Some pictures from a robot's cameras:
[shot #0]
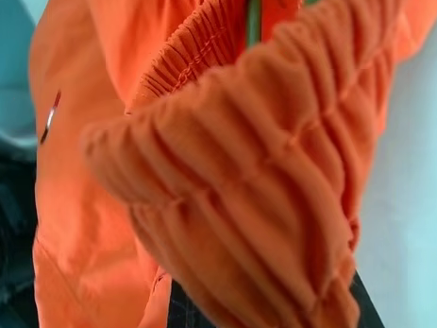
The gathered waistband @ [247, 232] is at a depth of 84 millimetres.
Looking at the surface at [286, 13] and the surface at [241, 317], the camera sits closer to the surface at [241, 317].
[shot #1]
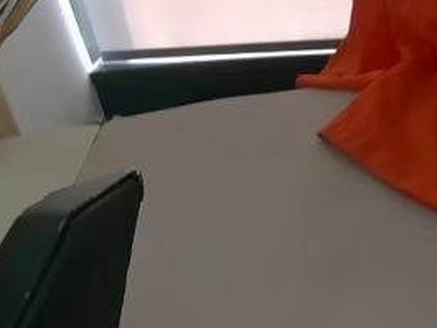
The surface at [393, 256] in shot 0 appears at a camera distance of 192 millimetres.
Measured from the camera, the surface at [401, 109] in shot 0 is 206 millimetres away.
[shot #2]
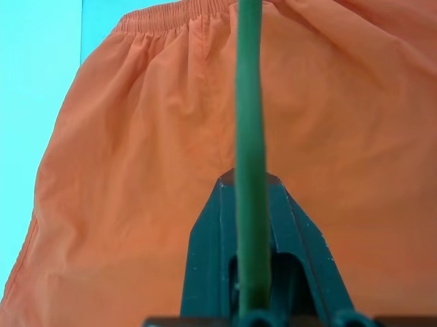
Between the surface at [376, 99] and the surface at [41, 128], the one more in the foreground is the surface at [376, 99].
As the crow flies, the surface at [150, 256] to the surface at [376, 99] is 217 millimetres.
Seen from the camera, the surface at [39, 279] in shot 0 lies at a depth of 190 millimetres.
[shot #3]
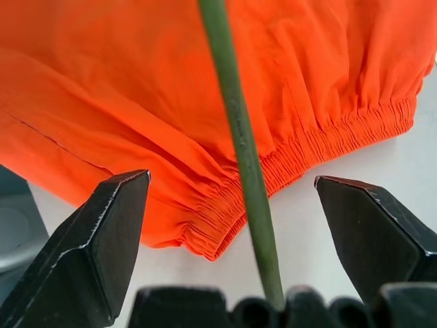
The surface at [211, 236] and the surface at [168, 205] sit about 36 millimetres from each other.
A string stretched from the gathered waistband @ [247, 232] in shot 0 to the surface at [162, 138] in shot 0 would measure 28 millimetres.
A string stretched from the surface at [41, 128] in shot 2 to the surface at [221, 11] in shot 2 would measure 261 millimetres.
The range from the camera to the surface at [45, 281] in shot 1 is 71 millimetres.
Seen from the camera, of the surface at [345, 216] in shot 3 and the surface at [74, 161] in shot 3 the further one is the surface at [74, 161] in shot 3.
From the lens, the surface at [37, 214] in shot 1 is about 81 millimetres away.
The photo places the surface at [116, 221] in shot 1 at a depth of 95 millimetres.
